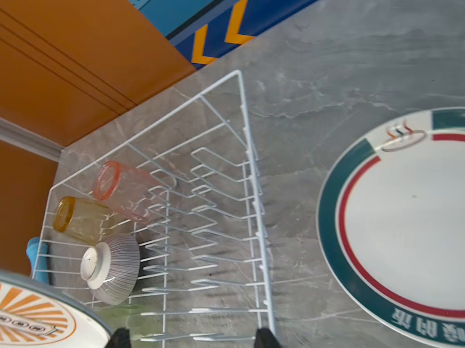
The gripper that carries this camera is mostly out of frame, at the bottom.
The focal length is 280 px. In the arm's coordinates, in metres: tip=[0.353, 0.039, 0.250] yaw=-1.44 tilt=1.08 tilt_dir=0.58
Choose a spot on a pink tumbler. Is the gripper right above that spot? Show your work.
Pink tumbler: at (122, 185)
Going straight down, the gripper lands at: (353, 331)
Gap right in the picture ≈ -0.250 m
Gap up in the picture ≈ 0.186 m
Picture right, in the arm's axes = (cos(yaw), sin(yaw)) = (cos(-1.44), sin(-1.44)) = (0.130, -0.991)
Picture up, in the arm's axes = (-sin(yaw), cos(yaw)) = (0.991, 0.130)
Move = gap right × picture right + gap up × picture up = -0.250 × (0.130, -0.991) + 0.186 × (0.991, 0.130) = (0.152, 0.272) m
Goal = tip + move = (0.353, 0.039) + (0.152, 0.272) = (0.505, 0.311) m
Distance to move = √(0.152² + 0.272²) = 0.312 m
Lined up (within 0.02 m)? 0.312 ≥ 0.02, so no
